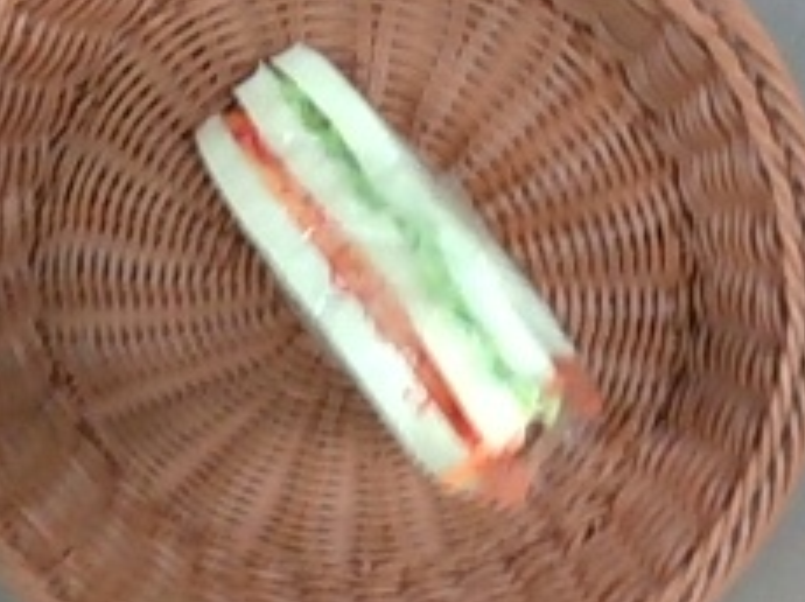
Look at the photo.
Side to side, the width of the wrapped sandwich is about 5.2 cm.
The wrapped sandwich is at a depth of 34.5 cm.
